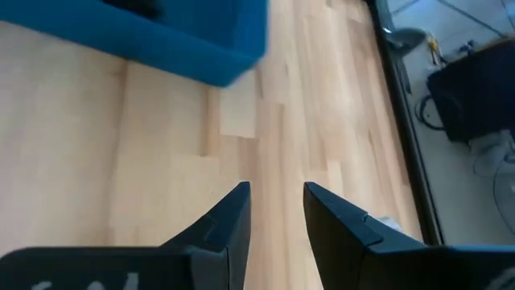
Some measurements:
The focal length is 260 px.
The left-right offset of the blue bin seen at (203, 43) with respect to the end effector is 6 centimeters to the left.
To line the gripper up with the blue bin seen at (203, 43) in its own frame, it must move 6 centimeters up.
